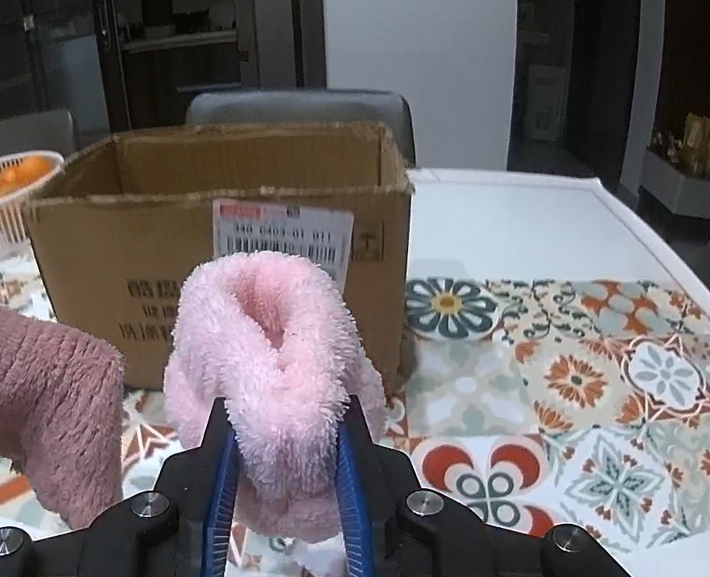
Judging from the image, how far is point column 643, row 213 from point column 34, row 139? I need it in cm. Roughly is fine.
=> 270 centimetres
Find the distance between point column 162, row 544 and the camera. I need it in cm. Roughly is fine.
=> 7 centimetres
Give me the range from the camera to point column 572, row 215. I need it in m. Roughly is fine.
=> 0.60 metres
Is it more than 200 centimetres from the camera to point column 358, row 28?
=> nope
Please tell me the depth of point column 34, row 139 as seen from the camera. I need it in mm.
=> 716 millimetres
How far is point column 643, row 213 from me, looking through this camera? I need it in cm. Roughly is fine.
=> 232 centimetres
